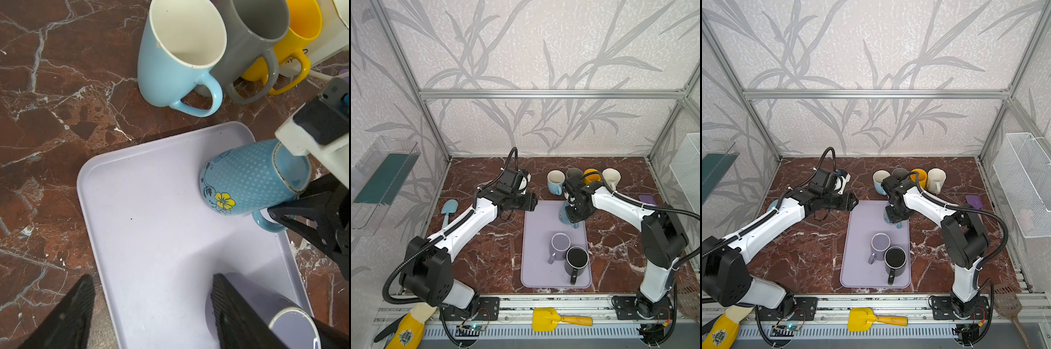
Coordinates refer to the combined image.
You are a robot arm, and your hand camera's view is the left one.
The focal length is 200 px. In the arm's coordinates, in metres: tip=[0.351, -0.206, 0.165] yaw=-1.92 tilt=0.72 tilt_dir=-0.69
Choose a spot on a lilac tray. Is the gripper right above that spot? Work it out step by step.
Lilac tray: pixel (132, 211)
Spot straight below the gripper: (116, 245)
Error right in the picture ≈ 0.018 m
Error up in the picture ≈ 0.038 m
Picture right, in the arm's axes = (cos(yaw), sin(yaw)) = (cos(-1.92), sin(-1.92)) = (-0.342, -0.940)
Picture up, in the arm's axes = (-sin(yaw), cos(yaw)) = (0.940, -0.342)
Move = error right * picture right + error up * picture up = 0.018 * (-0.342, -0.940) + 0.038 * (0.940, -0.342) = (0.030, -0.030) m
Target = tip + move = (0.351, -0.206) + (0.030, -0.030) = (0.381, -0.236) m
Length of the move = sqrt(0.030^2 + (-0.030)^2) = 0.042 m
Lined up (within 0.02 m)? 0.042 >= 0.02, so no
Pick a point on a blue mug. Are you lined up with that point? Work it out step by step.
Blue mug: pixel (244, 181)
Spot straight below the gripper: (116, 245)
Error right in the picture ≈ 0.127 m
Error up in the picture ≈ 0.066 m
Picture right, in the arm's axes = (cos(yaw), sin(yaw)) = (cos(-1.92), sin(-1.92)) = (-0.342, -0.940)
Picture up, in the arm's axes = (-sin(yaw), cos(yaw)) = (0.940, -0.342)
Move = error right * picture right + error up * picture up = 0.127 * (-0.342, -0.940) + 0.066 * (0.940, -0.342) = (0.019, -0.142) m
Target = tip + move = (0.351, -0.206) + (0.019, -0.142) = (0.370, -0.348) m
Length of the move = sqrt(0.019^2 + (-0.142)^2) = 0.143 m
Lined up (within 0.02 m)? 0.143 >= 0.02, so no
